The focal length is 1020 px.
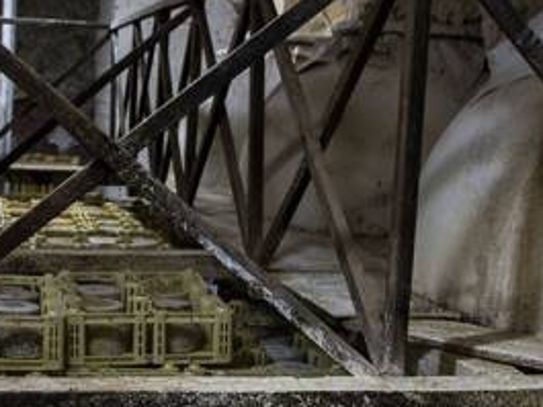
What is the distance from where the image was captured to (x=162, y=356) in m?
3.67

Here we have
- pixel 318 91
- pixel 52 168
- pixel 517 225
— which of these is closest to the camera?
pixel 517 225

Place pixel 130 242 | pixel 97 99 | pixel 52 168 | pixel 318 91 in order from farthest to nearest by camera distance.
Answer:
pixel 97 99 → pixel 52 168 → pixel 318 91 → pixel 130 242

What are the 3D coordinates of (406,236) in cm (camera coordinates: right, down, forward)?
(43, 11, 332)

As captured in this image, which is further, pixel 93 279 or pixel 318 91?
pixel 318 91

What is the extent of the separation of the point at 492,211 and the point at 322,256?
1716 mm

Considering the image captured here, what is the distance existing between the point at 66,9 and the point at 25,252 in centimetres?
1304

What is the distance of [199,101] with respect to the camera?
3.33 meters

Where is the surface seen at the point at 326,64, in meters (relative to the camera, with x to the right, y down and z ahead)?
(0.41, -1.05, 7.94)

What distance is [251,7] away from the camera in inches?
192

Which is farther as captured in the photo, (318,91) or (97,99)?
(97,99)

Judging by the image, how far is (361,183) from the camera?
710 cm

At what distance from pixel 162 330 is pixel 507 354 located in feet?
3.97

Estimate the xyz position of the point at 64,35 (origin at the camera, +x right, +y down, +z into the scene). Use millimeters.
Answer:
(-3642, -2931, 18115)

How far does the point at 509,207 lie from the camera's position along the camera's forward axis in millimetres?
4200

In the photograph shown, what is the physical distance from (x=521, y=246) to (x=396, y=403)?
1.27 metres

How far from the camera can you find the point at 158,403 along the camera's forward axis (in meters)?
2.93

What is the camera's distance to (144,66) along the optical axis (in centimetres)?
842

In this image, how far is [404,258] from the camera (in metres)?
3.32

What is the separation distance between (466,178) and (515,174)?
0.37 m

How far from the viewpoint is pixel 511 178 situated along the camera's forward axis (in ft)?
13.9

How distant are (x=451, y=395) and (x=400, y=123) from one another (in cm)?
89

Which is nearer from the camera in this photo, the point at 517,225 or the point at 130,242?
the point at 517,225
